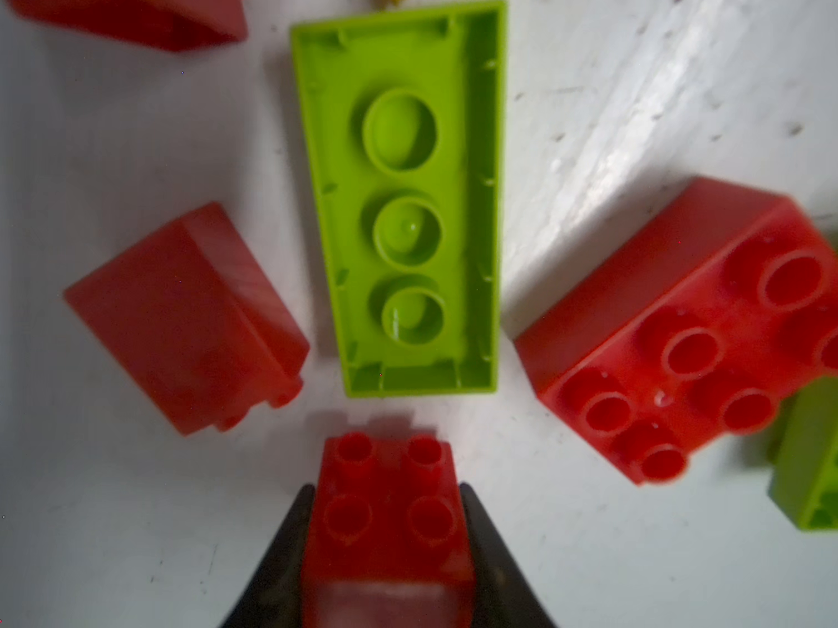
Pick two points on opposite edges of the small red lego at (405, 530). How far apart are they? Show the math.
True size ≈ 3.2 cm
Opposite edges: (308, 530), (467, 530)
Apparent size = 467 - 308 = 159 px
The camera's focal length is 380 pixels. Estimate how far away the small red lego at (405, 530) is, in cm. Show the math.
Depth = focal length * true size / apparent size = 380 * 3.2 / 159 = 7.6 cm
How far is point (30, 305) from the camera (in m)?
0.094
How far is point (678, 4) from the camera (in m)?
0.062
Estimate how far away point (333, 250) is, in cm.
7.0
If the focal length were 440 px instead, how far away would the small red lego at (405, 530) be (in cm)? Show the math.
Depth = focal length * true size / apparent size = 440 * 3.2 / 159 = 8.9 cm
